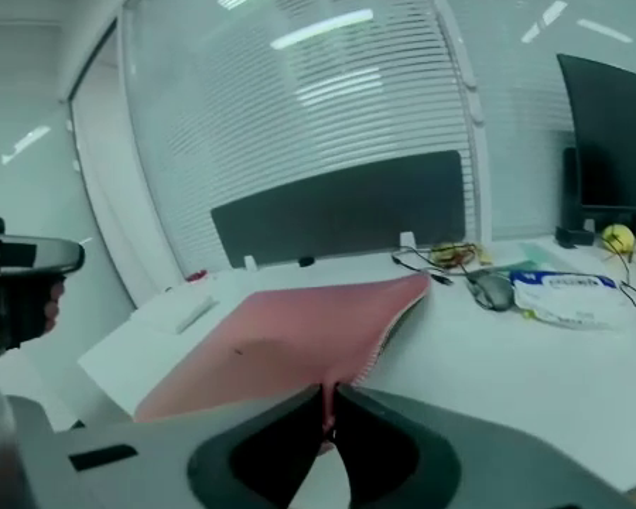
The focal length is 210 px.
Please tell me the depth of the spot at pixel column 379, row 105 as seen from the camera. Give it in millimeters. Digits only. 500
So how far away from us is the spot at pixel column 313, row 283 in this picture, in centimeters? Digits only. 52.4
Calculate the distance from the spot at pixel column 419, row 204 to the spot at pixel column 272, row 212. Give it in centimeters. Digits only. 42.4
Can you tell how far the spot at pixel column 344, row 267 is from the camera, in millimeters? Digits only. 564
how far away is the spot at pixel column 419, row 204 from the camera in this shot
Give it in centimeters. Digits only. 51.3
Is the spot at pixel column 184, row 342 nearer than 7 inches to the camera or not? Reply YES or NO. NO
